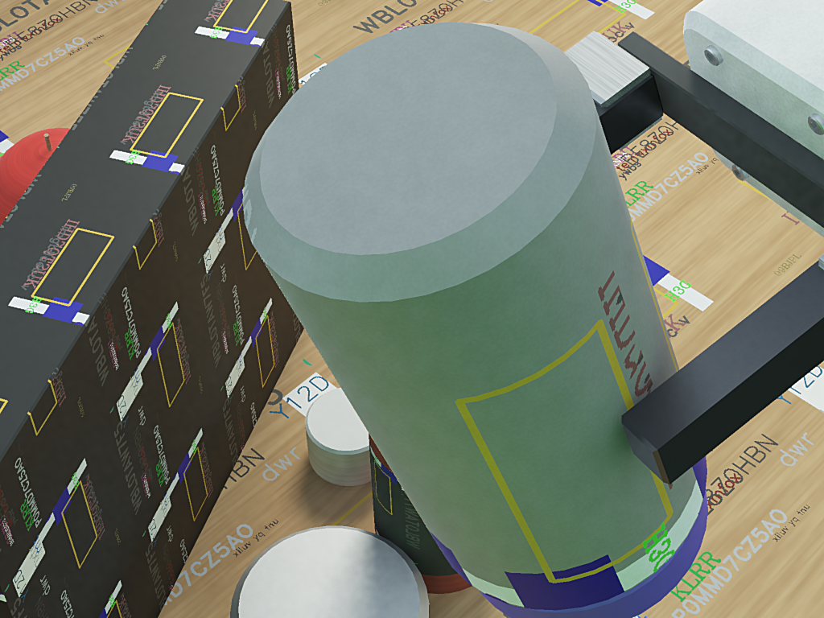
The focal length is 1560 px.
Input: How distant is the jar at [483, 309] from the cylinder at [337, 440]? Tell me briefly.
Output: Approximately 0.456 meters.
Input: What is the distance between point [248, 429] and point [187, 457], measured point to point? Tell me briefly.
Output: approx 0.075 meters
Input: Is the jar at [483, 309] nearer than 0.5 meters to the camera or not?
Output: yes
